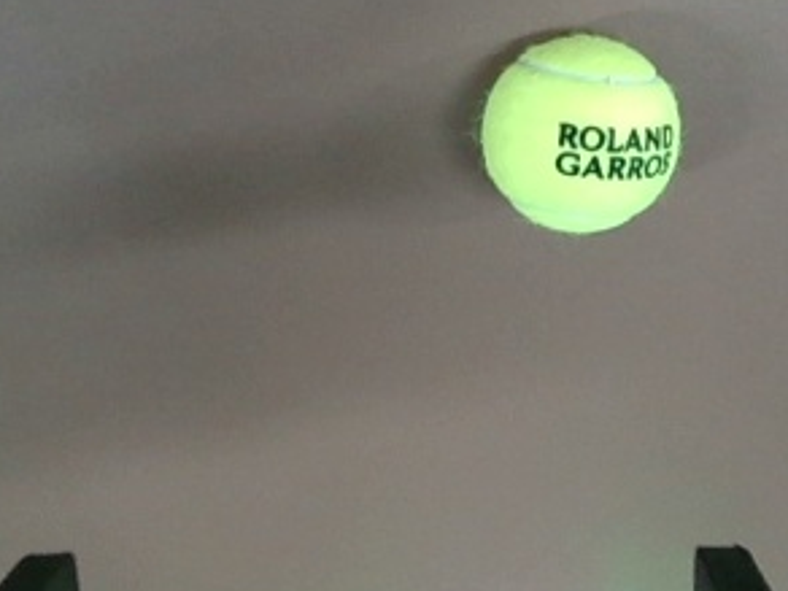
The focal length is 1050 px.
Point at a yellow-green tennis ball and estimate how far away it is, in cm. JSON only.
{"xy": [584, 133], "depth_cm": 33.2}
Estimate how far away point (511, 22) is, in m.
0.375
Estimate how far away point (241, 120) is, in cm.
39.2
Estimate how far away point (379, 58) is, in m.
0.380
